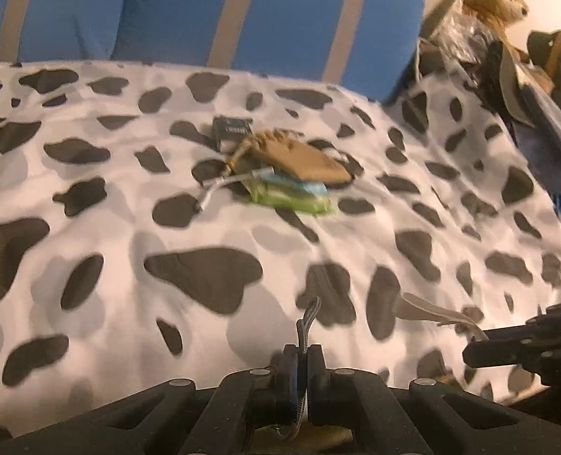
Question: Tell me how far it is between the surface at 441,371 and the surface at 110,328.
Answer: 13.6 inches

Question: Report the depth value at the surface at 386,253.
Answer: 16.6 inches

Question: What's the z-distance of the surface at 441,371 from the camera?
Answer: 14.3 inches

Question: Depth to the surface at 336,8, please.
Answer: 24.4 inches

